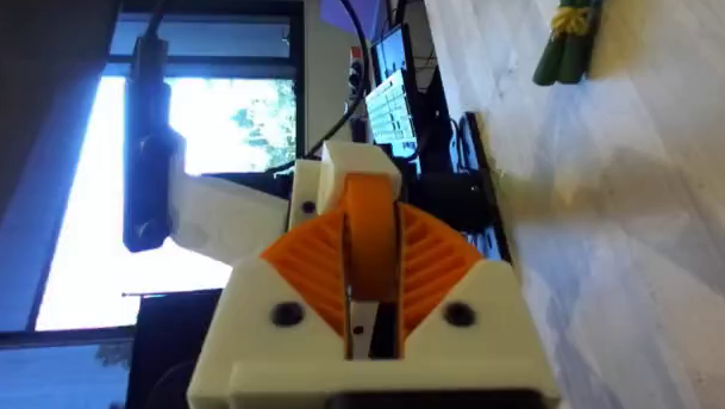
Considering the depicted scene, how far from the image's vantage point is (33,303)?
2542mm

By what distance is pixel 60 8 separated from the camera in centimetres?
324.7

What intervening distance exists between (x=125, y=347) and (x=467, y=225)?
269.7 centimetres

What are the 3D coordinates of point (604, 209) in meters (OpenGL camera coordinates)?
(0.149, -0.003, -0.266)

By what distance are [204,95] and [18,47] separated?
1.259 metres

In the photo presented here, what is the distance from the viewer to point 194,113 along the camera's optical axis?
3.367 metres

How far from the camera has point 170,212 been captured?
12.39 inches

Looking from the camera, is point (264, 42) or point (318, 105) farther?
point (264, 42)

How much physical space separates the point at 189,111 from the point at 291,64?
87.1 cm

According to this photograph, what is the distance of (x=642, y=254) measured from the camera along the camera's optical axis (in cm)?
23.6

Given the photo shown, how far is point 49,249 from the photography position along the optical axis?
2.651m

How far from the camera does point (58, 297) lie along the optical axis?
2644mm

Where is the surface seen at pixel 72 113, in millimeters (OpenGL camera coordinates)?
(-1982, 619, -2984)

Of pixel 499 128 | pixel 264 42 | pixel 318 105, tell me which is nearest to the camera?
pixel 499 128

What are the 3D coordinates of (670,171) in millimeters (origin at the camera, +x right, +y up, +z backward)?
(154, 17, -214)

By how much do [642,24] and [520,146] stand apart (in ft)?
0.503

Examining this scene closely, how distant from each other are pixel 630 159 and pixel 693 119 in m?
0.045

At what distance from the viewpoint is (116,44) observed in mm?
3394

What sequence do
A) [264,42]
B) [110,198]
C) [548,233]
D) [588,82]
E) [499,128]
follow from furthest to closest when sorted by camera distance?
[264,42]
[110,198]
[499,128]
[548,233]
[588,82]

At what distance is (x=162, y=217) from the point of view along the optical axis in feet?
1.021

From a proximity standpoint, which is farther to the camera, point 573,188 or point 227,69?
point 227,69

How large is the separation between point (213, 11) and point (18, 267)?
231.8 centimetres
